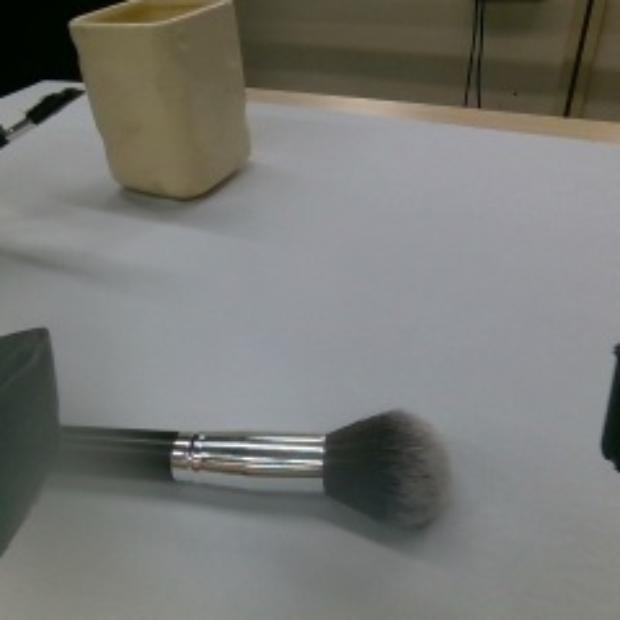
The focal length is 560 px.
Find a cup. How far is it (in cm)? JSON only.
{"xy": [158, 45], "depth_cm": 30.4}
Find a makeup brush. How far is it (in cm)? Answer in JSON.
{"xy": [375, 463], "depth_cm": 16.7}
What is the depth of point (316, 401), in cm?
21.8
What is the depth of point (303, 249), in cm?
30.8
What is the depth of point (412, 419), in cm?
17.5
